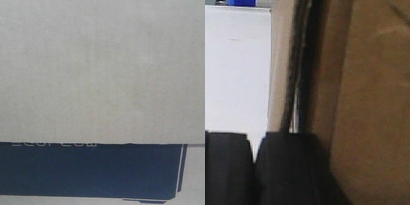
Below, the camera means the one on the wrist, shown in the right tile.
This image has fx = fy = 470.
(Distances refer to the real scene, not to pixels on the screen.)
- spatial distance point (333,101) to point (361,27): 2 centimeters
- point (301,204) camera depth: 9 centimeters
- direct distance point (383,136)–point (301,204): 3 centimeters
- real distance point (391,141) to point (312,102): 2 centimeters
- point (311,148) camera distance: 10 centimeters
